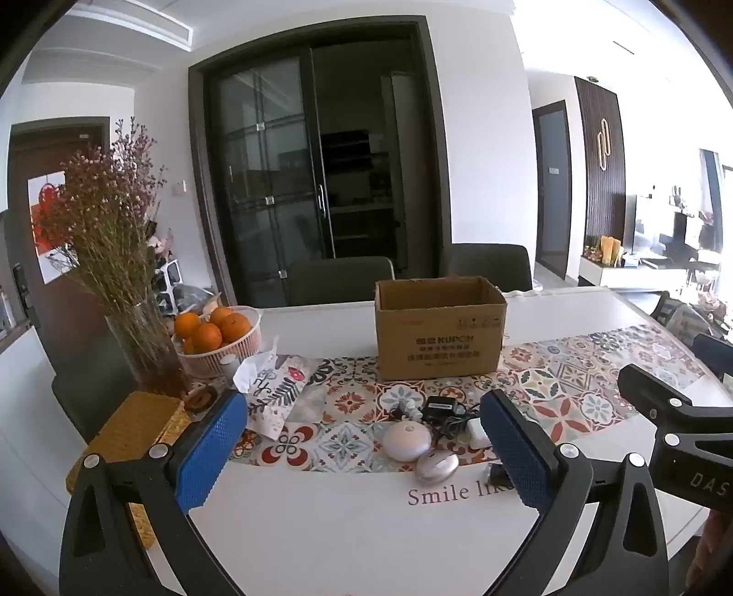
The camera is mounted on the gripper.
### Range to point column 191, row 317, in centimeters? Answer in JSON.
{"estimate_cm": 63.8}

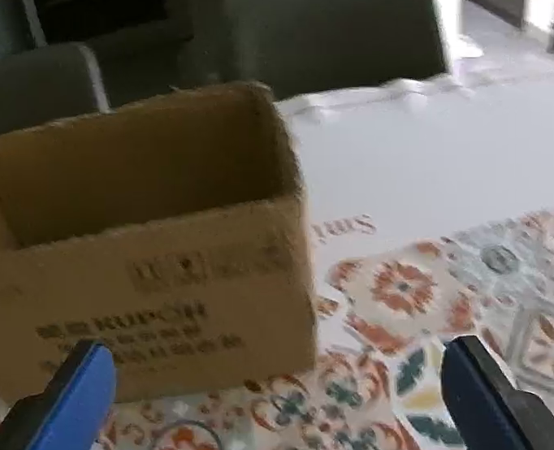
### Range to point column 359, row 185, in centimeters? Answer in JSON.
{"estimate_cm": 49.5}

